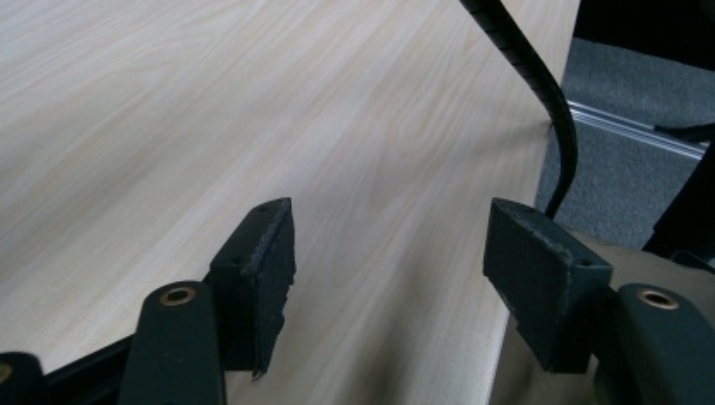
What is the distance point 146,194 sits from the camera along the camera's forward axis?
17.9 cm

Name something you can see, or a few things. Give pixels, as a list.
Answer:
- ribbed black cable (544,91)

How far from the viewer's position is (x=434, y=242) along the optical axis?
0.169m

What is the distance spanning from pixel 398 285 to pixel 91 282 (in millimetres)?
127

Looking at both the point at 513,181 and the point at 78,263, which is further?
the point at 513,181

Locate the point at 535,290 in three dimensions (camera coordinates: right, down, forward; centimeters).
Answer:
(3.9, 1.9, 8.1)

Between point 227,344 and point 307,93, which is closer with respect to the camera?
point 227,344

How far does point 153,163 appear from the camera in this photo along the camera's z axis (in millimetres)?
190

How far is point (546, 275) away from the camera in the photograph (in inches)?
3.05

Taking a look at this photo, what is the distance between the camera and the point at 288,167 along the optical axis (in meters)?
0.192

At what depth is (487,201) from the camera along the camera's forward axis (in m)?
0.183

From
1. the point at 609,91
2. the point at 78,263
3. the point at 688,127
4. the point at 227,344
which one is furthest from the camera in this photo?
the point at 609,91

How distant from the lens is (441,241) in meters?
0.170

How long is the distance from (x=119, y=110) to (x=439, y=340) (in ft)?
0.690

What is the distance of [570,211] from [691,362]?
3.174 feet

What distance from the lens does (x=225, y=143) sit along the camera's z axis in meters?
0.200

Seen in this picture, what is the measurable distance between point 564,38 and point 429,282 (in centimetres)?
22.9

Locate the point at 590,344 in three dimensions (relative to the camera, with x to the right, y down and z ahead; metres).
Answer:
(0.046, 0.028, 0.073)
